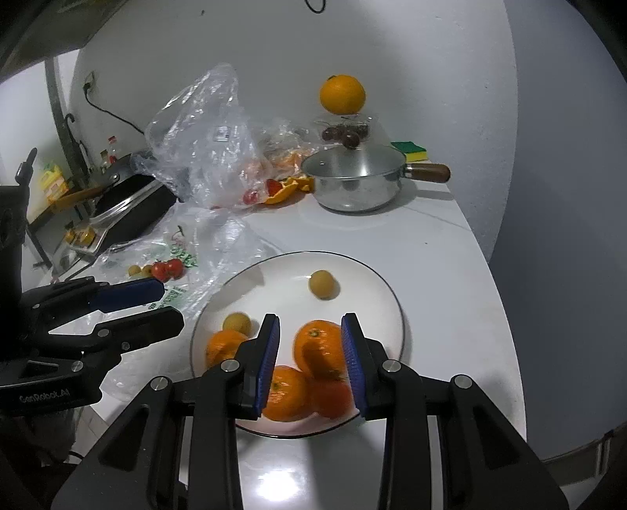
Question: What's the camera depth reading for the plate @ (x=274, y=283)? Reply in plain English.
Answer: Along the camera's viewing axis, the plate @ (x=274, y=283) is 25.3 cm out.

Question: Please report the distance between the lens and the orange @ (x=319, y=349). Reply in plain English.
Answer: The estimated depth of the orange @ (x=319, y=349) from the camera is 15.0 cm.

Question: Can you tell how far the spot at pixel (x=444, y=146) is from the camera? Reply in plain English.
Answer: The depth of the spot at pixel (x=444, y=146) is 51.1 cm.

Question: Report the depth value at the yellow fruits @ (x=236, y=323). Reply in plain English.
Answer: The yellow fruits @ (x=236, y=323) is at a depth of 20.4 cm.

